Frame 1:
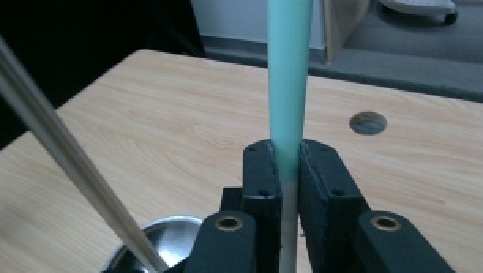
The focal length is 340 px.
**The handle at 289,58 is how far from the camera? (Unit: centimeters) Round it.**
Approximately 8 cm.

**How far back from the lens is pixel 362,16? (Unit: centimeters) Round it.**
Approximately 185 cm.

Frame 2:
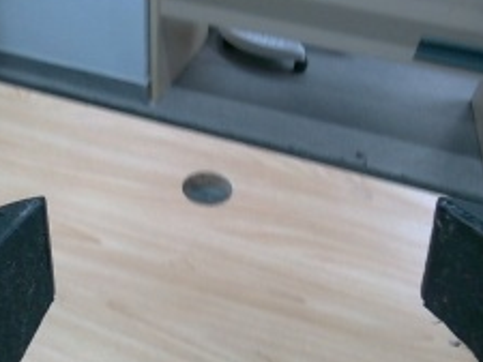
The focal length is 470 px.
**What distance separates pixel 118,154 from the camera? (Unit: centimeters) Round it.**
Approximately 48 cm.

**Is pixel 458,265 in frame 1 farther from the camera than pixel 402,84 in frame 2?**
No.

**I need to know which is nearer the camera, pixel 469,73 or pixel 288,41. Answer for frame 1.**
Pixel 288,41.

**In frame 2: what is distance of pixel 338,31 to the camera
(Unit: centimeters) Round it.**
Approximately 137 cm.

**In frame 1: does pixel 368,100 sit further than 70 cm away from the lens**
No.

